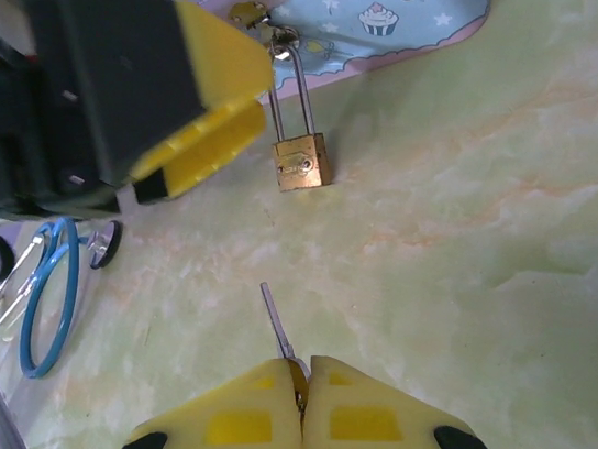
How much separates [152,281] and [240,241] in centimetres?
9.4

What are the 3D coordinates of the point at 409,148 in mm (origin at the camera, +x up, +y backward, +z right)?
(34, -189, 49)

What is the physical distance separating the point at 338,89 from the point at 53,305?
1.191ft

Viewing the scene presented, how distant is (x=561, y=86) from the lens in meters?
0.152

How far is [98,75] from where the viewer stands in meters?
0.120

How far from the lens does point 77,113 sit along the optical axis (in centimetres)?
13.1

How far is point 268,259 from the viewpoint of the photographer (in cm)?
22.8

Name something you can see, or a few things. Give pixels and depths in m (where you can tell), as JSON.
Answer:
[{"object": "padlock", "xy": [300, 162], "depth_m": 0.209}, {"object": "worktop", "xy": [487, 226], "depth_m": 0.154}, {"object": "tin", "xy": [377, 6], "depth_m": 0.177}, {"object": "key", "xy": [276, 325]}]

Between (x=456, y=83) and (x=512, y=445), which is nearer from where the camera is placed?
(x=512, y=445)

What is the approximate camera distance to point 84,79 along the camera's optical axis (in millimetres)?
120

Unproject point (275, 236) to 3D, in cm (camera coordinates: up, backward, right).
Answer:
(-0.6, -23.1, -1.3)

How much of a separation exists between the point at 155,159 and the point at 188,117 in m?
0.019

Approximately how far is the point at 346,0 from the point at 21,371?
0.455 metres

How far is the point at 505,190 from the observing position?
154mm

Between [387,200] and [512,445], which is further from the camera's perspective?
[387,200]

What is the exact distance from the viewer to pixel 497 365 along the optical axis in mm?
138

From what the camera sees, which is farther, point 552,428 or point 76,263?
point 76,263

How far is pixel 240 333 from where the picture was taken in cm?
22.4
